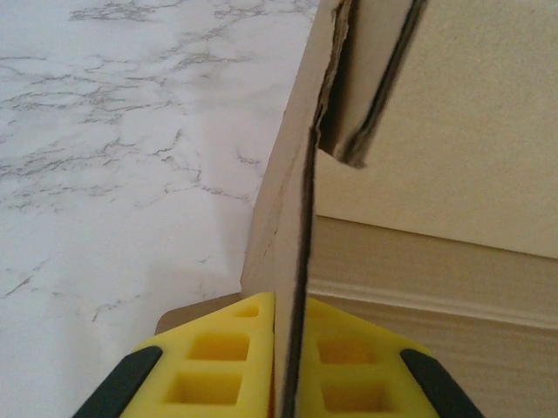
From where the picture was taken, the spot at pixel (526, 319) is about 22.4 cm away.
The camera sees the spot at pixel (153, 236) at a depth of 19.4 cm.
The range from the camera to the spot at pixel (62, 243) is 18.0 cm.
